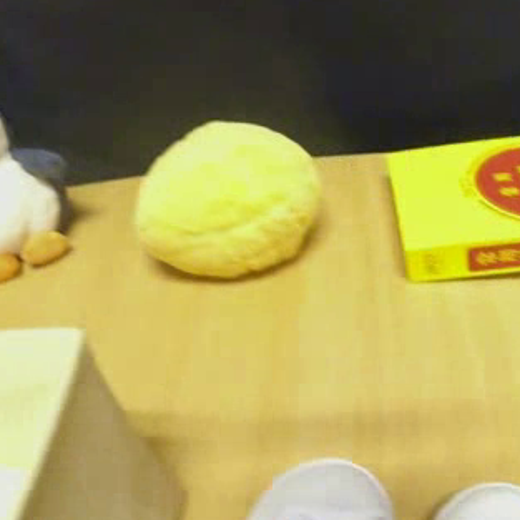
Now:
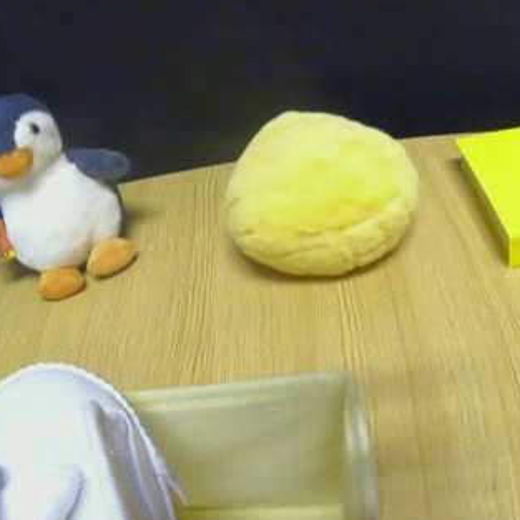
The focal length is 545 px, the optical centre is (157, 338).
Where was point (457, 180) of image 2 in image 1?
[382, 193]
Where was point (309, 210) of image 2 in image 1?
[194, 210]
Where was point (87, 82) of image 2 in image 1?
[66, 88]
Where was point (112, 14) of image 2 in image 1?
[89, 26]
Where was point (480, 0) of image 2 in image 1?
[442, 16]
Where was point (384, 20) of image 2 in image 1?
[341, 37]
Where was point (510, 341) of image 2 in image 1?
[387, 354]
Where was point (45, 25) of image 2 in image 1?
[32, 34]
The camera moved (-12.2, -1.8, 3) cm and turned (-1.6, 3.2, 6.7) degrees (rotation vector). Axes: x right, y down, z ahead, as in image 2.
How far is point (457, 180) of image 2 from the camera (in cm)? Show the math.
In image 1: (382, 193)
Lens distortion: too large to triangulate
Estimated depth ≈ 47.4 cm
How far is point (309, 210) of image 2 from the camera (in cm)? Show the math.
In image 1: (194, 210)
Lens distortion: too large to triangulate
Estimated depth ≈ 38.4 cm
